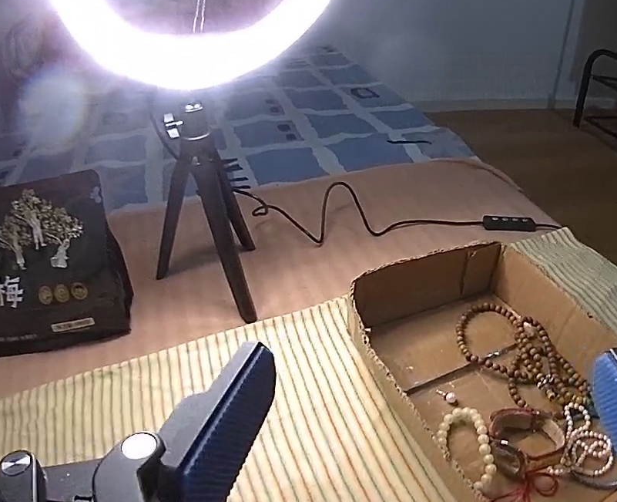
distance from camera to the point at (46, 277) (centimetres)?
40.1 centimetres

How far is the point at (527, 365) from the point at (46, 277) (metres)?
0.440 metres

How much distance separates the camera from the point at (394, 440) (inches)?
13.1 inches

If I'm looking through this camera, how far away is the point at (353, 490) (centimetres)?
30.1 centimetres

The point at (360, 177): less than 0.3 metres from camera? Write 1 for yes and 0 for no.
0

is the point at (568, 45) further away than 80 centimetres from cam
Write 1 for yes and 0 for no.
1

